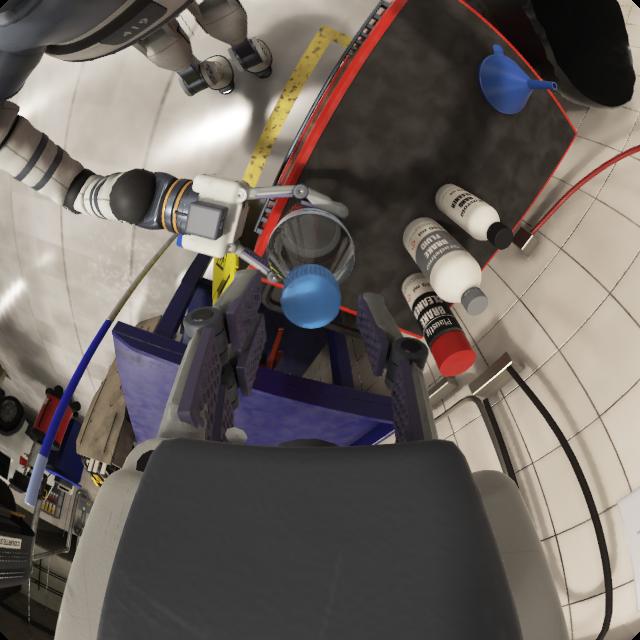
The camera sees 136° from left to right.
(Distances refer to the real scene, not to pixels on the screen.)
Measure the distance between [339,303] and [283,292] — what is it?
1.24 inches

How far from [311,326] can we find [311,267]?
34 mm

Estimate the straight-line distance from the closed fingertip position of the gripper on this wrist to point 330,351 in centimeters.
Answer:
108.6

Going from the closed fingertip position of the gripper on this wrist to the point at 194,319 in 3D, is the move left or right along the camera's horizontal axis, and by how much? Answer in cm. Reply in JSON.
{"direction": "left", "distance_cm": 3.9}

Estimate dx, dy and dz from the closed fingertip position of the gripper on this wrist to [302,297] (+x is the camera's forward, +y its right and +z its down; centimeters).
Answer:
(1.4, -0.5, -1.4)

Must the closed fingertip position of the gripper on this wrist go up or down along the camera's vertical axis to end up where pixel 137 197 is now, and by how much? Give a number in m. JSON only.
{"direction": "up", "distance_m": 0.134}

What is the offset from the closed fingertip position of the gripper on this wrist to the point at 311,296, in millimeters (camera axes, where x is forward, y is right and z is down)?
(14, 0, -14)

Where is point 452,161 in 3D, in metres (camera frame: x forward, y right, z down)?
(0.365, 0.226, -0.270)

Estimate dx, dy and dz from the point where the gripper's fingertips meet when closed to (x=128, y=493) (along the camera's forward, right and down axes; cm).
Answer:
(-10.2, -2.8, 2.8)

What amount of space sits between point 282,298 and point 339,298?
3.1cm

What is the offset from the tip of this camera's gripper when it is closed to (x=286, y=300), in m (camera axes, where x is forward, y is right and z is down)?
(0.015, -0.014, -0.012)

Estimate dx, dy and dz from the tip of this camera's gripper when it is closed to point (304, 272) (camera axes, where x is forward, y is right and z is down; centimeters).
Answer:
(1.1, -0.4, -2.7)

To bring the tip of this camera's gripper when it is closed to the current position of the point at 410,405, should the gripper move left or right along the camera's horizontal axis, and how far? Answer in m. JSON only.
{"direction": "right", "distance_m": 0.032}

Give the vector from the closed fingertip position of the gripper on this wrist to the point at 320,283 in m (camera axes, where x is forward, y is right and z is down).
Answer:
(0.010, 0.005, -0.021)

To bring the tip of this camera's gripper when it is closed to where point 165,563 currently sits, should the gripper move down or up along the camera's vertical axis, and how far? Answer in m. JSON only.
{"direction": "down", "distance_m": 0.016}

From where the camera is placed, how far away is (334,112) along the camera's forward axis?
12.43 inches

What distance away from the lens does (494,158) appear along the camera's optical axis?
353 mm

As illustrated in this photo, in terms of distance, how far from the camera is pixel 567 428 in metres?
0.386

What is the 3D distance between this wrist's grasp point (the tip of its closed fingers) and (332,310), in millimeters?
23

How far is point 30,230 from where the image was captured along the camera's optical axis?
988mm
